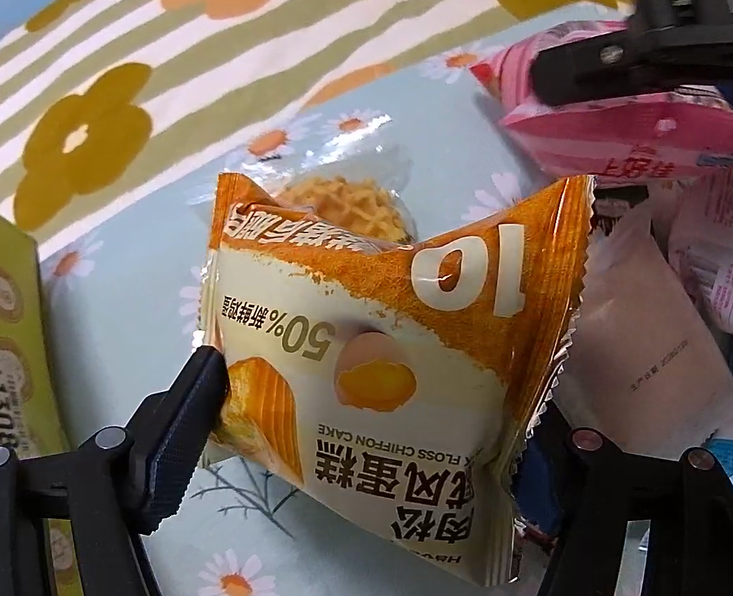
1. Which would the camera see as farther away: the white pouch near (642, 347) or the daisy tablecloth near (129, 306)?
The daisy tablecloth
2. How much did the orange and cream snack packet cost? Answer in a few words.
Can't tell from the photo.
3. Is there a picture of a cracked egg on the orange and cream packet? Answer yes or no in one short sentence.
Yes, a cracked egg is pictured on it.
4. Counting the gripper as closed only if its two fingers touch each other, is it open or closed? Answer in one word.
Open
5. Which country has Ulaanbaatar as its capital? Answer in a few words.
Mongolia
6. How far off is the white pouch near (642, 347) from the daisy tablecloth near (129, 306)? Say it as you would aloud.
Twenty-five centimetres
